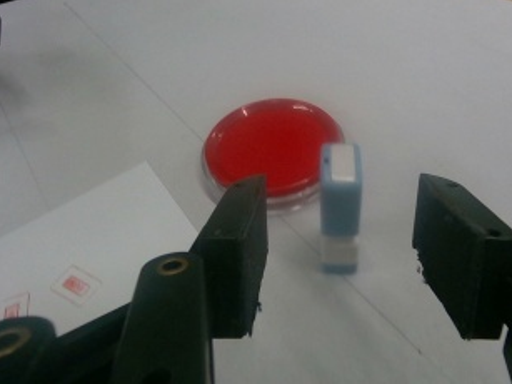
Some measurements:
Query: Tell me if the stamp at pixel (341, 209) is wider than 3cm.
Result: No
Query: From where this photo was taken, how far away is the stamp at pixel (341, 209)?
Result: 5in
